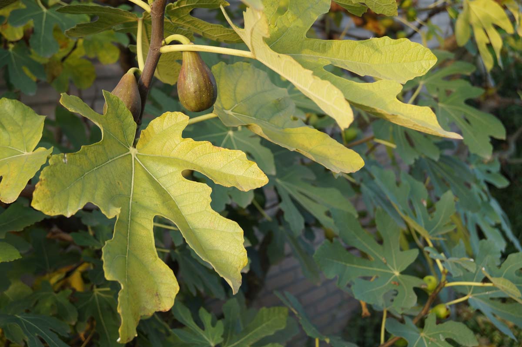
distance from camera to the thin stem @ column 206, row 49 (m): 0.57
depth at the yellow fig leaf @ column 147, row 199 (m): 0.57
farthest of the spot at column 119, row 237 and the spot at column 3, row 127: spot at column 3, row 127
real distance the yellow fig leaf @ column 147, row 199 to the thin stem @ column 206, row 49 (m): 0.13
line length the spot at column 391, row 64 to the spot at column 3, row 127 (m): 0.35
